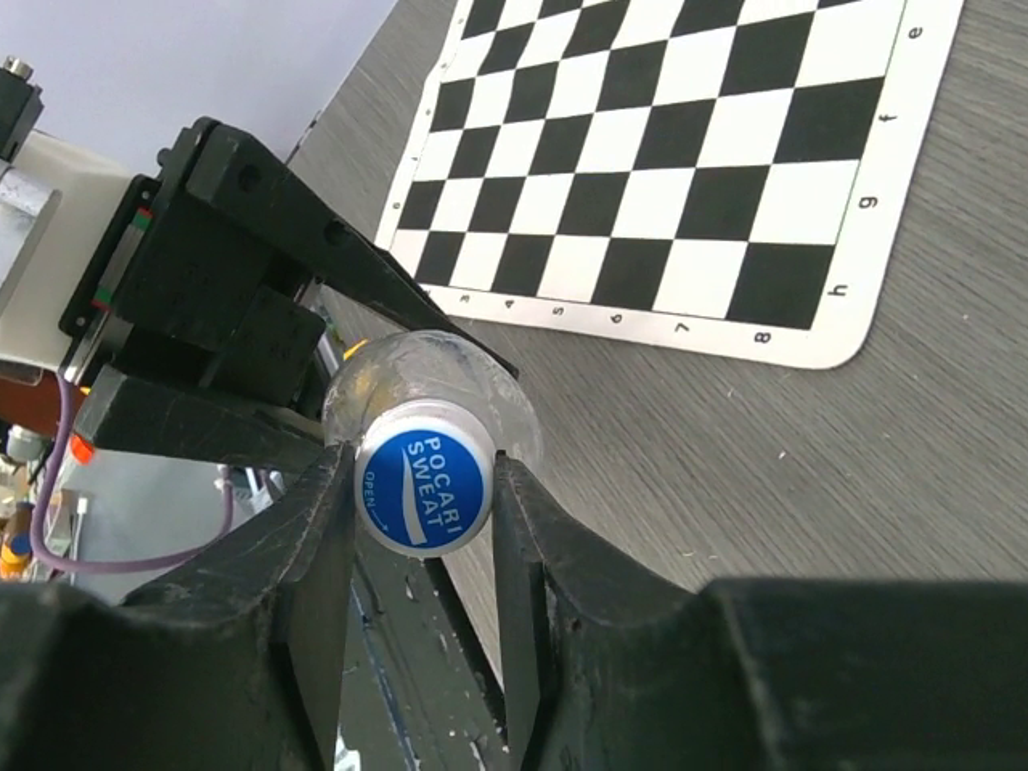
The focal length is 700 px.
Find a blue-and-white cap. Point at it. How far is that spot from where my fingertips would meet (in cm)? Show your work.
Where the fingertips would meet: pixel (424, 466), depth ≈ 14.9 cm
Blue-and-white cap: pixel (428, 448), depth ≈ 13.7 cm
Ahead = object depth - fingertip depth = 13.7 - 14.9 = -1.2 cm
Right of the fingertips ≈ 0.1 cm
Down from the fingertips ≈ -0.5 cm
Straight-line distance = √(ahead² + right² + down²) = √((-1.2)² + 0.1² + (-0.5)²) = 1.3 cm
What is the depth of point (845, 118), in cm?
29.0
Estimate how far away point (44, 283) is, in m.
0.181
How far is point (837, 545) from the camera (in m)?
0.253
